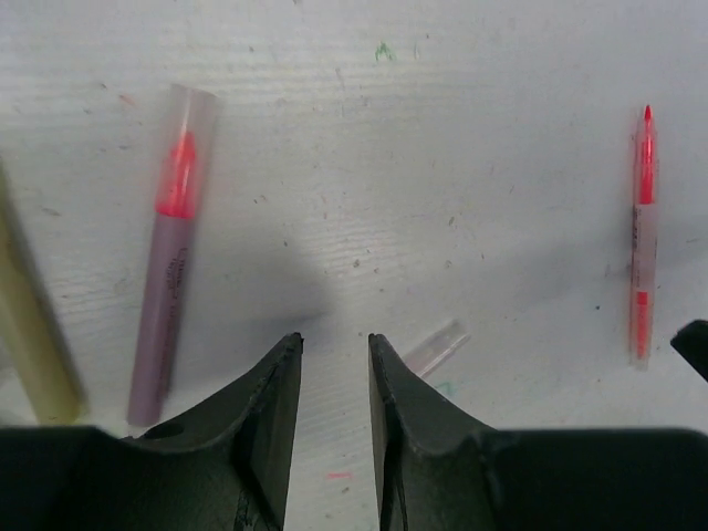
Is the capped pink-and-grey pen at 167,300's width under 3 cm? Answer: Yes.
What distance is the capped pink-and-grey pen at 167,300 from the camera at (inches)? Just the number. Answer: 5.5
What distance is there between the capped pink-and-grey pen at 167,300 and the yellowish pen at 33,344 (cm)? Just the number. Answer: 4.1
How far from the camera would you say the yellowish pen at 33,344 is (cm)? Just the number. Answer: 13.1
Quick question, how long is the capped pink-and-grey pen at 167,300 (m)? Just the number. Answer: 0.117
